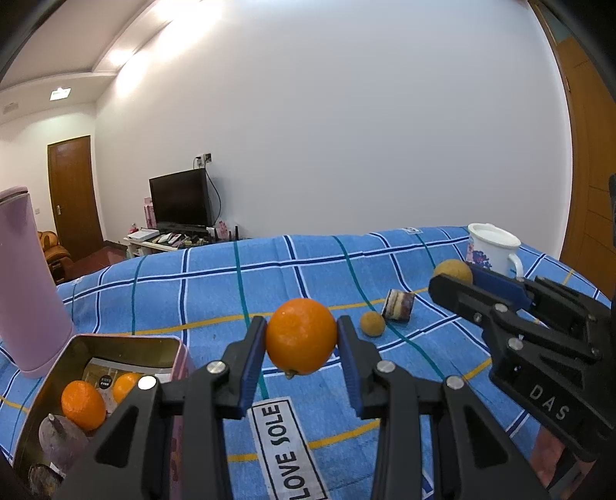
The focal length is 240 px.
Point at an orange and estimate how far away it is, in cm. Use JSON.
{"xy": [300, 334], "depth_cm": 10.2}
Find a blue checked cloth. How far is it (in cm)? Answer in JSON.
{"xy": [197, 295], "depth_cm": 27.0}
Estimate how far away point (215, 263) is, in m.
0.309
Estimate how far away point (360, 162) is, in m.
1.152
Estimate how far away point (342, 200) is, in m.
1.280
